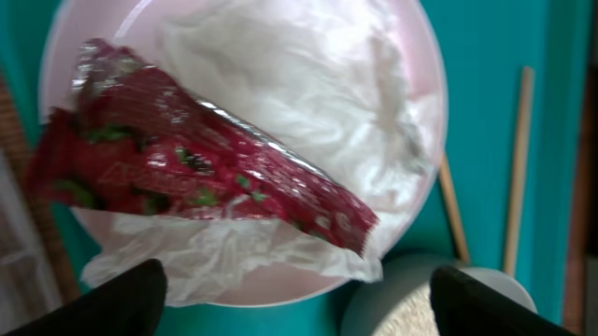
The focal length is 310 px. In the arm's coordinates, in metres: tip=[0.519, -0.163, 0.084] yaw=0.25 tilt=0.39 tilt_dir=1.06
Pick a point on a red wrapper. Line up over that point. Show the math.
Red wrapper: at (148, 155)
Going straight down, the gripper lands at: (260, 206)
Gap right in the picture ≈ -0.047 m
Gap up in the picture ≈ 0.035 m
Picture right, in the arm's axes = (cos(yaw), sin(yaw)) = (cos(0.25), sin(0.25)) = (0.969, 0.247)
Picture up, in the arm's axes = (-sin(yaw), cos(yaw)) = (-0.247, 0.969)
Move = gap right × picture right + gap up × picture up = -0.047 × (0.969, 0.247) + 0.035 × (-0.247, 0.969) = (-0.054, 0.022) m
Goal = tip + move = (0.519, -0.163) + (-0.054, 0.022) = (0.465, -0.141) m
Distance to move = √((-0.054)² + 0.022²) = 0.058 m
Already lined up (within 0.02 m)? 0.058 ≥ 0.02, so no
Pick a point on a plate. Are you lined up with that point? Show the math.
Plate: at (123, 21)
Going straight down, the gripper lands at: (260, 206)
Gap right in the picture ≈ -0.059 m
Gap up in the picture ≈ 0.088 m
Picture right, in the arm's axes = (cos(yaw), sin(yaw)) = (cos(0.25), sin(0.25)) = (0.969, 0.247)
Picture up, in the arm's axes = (-sin(yaw), cos(yaw)) = (-0.247, 0.969)
Move = gap right × picture right + gap up × picture up = -0.059 × (0.969, 0.247) + 0.088 × (-0.247, 0.969) = (-0.079, 0.071) m
Goal = tip + move = (0.519, -0.163) + (-0.079, 0.071) = (0.440, -0.092) m
Distance to move = √((-0.079)² + 0.071²) = 0.106 m
Lined up (within 0.02 m)? 0.106 ≥ 0.02, so no
